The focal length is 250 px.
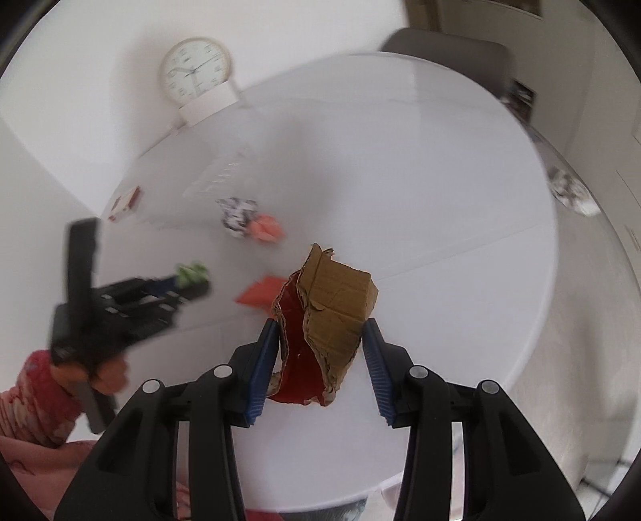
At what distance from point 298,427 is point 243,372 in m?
0.18

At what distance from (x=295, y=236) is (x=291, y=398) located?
0.736ft

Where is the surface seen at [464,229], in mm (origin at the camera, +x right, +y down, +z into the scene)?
(170, -40, 254)

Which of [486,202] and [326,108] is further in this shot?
[326,108]

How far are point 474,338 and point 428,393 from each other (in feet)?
0.60

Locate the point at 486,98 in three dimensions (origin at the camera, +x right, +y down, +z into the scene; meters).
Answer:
(0.363, -0.359, 0.351)

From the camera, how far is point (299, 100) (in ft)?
1.67

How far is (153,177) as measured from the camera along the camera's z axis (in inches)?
23.29

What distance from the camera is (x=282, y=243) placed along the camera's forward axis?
0.32 m

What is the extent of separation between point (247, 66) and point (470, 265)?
0.87 meters

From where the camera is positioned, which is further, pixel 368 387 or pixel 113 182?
pixel 113 182

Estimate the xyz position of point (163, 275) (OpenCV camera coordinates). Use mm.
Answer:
(-274, 19, 374)

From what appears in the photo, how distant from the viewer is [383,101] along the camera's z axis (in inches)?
16.37

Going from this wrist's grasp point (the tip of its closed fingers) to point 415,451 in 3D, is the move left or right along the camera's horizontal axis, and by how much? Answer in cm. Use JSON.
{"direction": "right", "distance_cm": 2.3}

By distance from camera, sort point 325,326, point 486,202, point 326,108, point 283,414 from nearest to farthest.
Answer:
point 325,326, point 283,414, point 486,202, point 326,108

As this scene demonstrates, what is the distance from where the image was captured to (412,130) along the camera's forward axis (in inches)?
13.91

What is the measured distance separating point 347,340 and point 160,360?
12.91 inches

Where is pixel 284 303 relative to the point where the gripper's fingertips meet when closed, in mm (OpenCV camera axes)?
(-20, -15, 0)

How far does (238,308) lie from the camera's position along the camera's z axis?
0.974ft

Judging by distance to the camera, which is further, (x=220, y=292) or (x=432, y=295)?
(x=220, y=292)

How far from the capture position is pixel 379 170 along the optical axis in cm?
33.0

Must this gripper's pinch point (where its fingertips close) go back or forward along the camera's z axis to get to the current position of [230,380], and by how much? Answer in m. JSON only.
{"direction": "back", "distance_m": 0.056}

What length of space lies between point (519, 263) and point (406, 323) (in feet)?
0.51

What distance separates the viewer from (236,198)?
395 millimetres

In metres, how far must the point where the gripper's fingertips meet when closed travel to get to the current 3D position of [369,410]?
0.14

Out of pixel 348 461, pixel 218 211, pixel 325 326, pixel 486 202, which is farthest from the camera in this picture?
pixel 218 211

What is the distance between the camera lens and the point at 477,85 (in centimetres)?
37.8
